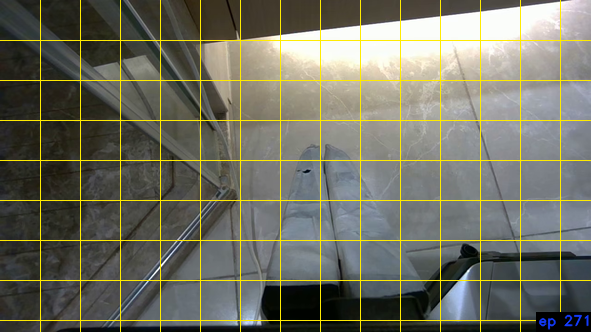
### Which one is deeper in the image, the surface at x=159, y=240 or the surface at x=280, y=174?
the surface at x=280, y=174

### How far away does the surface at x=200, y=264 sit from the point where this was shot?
0.574 meters

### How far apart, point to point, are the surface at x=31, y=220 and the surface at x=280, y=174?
0.484 meters

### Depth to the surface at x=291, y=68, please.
0.714 meters

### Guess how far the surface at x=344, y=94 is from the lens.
0.692 meters

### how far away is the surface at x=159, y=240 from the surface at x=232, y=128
0.270 meters

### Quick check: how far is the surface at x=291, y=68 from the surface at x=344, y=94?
0.143 meters

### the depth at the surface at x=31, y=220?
0.572 meters

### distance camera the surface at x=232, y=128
0.657 meters

